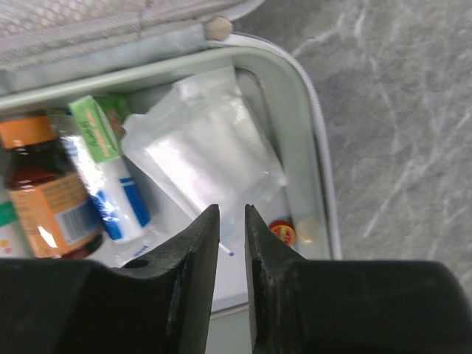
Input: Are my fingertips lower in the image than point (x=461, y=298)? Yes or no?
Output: No.
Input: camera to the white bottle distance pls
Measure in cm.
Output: Approx. 19.2 cm.
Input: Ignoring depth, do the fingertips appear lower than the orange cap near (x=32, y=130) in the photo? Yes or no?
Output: Yes.
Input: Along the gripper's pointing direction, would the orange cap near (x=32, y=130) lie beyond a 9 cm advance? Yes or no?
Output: No.
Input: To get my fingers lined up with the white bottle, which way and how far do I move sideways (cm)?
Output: Left 14.7 cm.
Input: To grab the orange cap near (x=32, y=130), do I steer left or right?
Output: Left.
